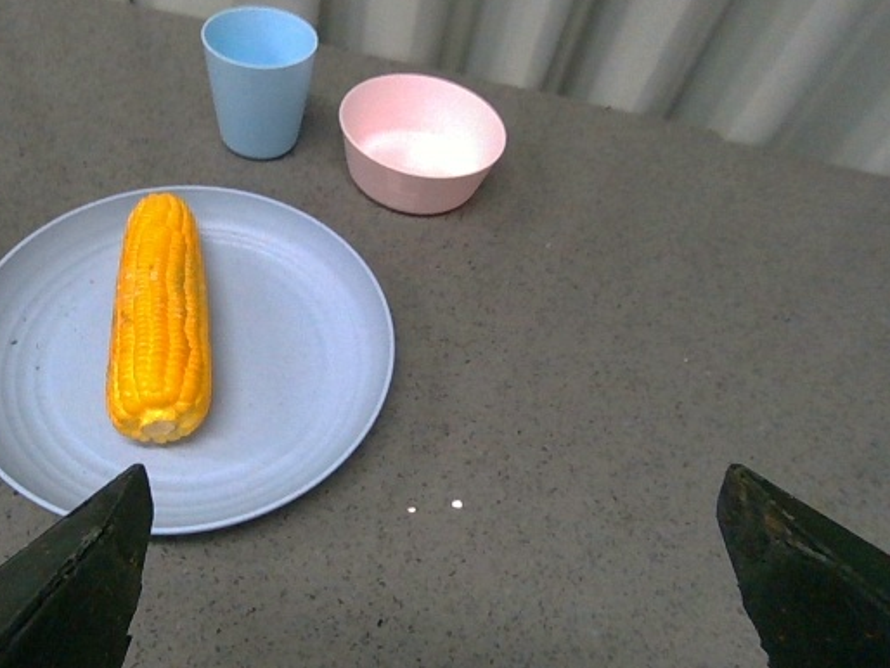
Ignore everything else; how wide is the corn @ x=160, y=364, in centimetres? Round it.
roughly 5 cm
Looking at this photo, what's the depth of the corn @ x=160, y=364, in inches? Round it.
roughly 13 in
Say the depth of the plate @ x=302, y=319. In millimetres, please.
roughly 407 mm
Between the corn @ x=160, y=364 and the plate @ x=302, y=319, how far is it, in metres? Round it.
roughly 0.10 m
